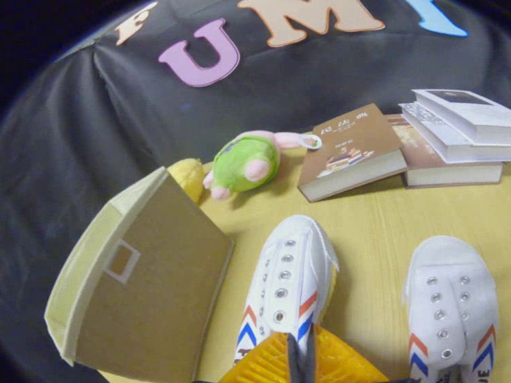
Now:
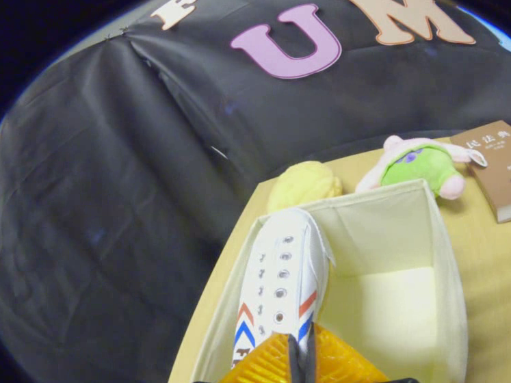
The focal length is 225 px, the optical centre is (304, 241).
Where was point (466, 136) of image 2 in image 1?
[329, 123]
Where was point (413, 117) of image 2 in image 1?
[308, 110]
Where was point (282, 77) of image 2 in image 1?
[193, 85]
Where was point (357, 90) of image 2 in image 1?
[251, 92]
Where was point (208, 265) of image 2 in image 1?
hidden
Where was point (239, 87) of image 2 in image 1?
[161, 94]
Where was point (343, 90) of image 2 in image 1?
[239, 93]
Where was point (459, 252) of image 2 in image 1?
[256, 228]
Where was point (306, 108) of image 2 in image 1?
[209, 110]
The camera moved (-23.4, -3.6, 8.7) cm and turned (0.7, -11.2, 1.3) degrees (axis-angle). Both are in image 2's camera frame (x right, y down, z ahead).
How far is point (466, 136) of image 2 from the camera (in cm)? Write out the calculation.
Match in image 1: (329, 123)
Lens distortion: too large to triangulate
Depth ≈ 35.8 cm
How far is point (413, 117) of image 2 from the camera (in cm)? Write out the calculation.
Match in image 1: (308, 110)
Lens distortion: too large to triangulate
Depth ≈ 53.3 cm
